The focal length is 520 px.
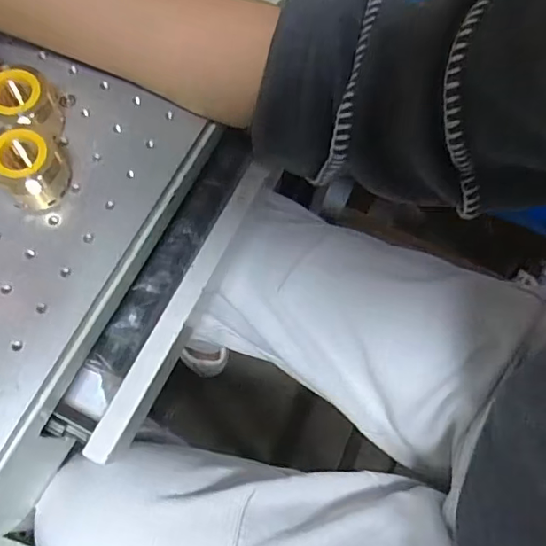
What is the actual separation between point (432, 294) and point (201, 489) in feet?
0.826

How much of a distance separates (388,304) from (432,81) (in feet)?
0.707

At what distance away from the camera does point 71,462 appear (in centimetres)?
38.2

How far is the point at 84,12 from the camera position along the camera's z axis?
0.314m

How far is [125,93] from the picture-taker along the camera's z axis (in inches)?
13.86

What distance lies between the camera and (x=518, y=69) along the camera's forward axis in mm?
251

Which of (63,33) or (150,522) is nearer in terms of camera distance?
(63,33)

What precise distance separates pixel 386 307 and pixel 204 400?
1.981ft

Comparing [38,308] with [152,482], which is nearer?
[38,308]

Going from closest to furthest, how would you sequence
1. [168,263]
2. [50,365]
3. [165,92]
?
1. [50,365]
2. [165,92]
3. [168,263]

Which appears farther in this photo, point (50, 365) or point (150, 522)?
point (150, 522)

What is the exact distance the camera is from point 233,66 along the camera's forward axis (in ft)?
1.075

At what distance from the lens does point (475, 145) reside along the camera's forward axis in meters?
0.278

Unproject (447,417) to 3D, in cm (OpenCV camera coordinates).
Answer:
(15.3, 12.8, 46.9)

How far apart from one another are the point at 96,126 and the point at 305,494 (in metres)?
0.315

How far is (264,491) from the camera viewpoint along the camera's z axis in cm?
38.9

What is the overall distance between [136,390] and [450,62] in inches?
10.38

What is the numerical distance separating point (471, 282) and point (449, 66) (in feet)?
0.845

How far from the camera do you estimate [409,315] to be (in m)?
0.462

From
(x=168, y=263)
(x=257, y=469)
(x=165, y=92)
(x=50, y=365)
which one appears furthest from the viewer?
(x=257, y=469)

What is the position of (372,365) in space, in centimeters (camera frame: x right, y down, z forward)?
(8.9, 8.3, 47.3)

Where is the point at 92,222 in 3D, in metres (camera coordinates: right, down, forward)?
(-0.112, -0.031, 0.321)

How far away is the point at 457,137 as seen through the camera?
0.912 feet
